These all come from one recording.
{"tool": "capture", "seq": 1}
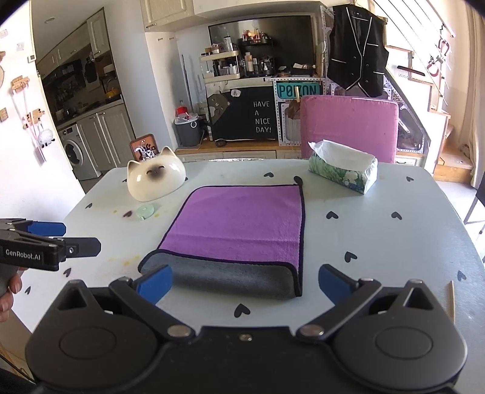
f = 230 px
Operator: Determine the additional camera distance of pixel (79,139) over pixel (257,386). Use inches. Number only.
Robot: 83.5
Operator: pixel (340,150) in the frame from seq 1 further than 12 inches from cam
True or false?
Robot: true
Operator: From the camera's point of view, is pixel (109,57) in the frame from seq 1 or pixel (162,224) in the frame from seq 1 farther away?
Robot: pixel (109,57) in the frame from seq 1
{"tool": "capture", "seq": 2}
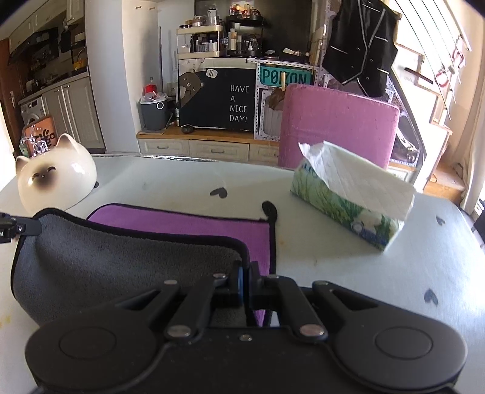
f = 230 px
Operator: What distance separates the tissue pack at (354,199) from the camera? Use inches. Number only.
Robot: 9.9
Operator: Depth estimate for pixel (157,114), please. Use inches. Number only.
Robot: 64.8
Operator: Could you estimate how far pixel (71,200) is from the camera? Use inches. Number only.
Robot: 12.2
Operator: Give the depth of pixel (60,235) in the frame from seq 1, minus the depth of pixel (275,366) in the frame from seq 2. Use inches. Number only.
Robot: 7.2
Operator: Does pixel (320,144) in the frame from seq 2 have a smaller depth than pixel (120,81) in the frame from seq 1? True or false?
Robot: true
